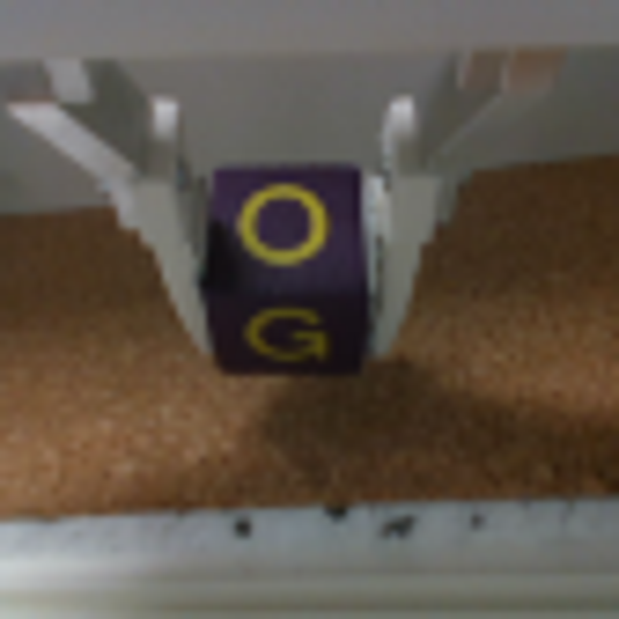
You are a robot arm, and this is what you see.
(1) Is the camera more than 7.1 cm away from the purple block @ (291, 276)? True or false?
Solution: true
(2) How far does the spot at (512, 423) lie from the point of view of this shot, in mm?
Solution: approx. 177 mm
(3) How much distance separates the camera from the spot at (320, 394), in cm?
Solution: approx. 19.8 cm
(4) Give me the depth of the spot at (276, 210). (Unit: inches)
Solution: approx. 7.2 in
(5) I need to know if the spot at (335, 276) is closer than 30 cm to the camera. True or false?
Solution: true
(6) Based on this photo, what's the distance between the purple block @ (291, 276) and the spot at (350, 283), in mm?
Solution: approx. 13 mm
